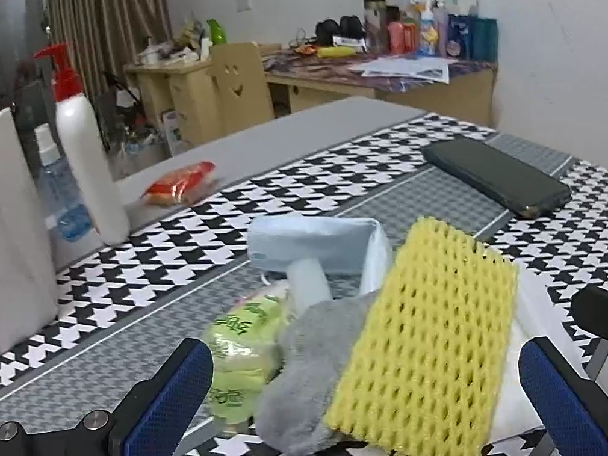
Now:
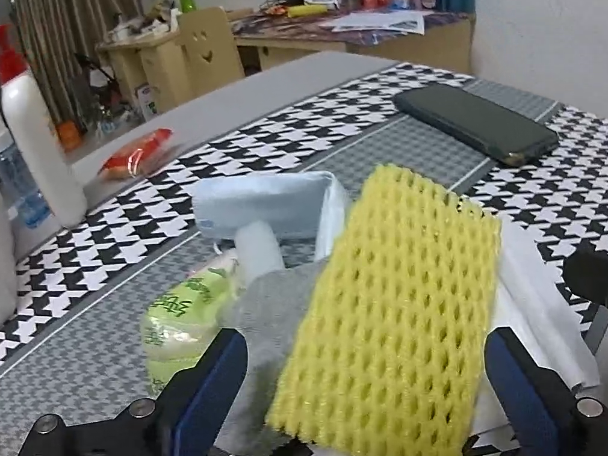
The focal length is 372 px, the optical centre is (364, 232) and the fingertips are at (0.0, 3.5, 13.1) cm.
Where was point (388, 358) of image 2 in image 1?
[426, 373]
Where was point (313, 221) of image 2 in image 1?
[359, 260]
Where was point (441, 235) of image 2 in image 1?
[469, 277]
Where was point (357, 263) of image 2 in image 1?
[403, 297]
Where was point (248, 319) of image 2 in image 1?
[302, 339]
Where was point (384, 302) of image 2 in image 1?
[424, 329]
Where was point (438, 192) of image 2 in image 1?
[468, 242]
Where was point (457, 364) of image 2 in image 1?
[479, 381]
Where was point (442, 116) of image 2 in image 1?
[467, 169]
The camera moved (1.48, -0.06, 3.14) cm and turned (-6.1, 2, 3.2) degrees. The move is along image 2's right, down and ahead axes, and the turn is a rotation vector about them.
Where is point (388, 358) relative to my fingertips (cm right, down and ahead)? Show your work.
Match in image 1: (426, 373)
Lens distortion: too large to triangulate
Depth ~ 11.5 cm
Right of the camera ~ 0.8 cm
Down from the camera ~ 4.1 cm
From the fingertips = (right, down, depth) - fingertips = (0.8, 4.1, 11.5) - (0.0, 3.5, 13.1) = (0.8, 0.6, -1.6) cm
Would closing now pinch that exact spot? yes
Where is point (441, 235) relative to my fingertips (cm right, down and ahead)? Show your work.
Match in image 1: (469, 277)
Lens distortion: too large to triangulate
Depth ~ 14.3 cm
Right of the camera = (x - centre x) * depth / focal length = (441 - 364) * 14.3 / 372 = 3.0 cm
Down from the camera = (y - centre y) * depth / focal length = (235 - 232) * 14.3 / 372 = 0.1 cm
From the fingertips = (right, down, depth) - fingertips = (3.0, 0.1, 14.3) - (0.0, 3.5, 13.1) = (3.0, -3.4, 1.2) cm
Would closing now pinch that exact spot? no
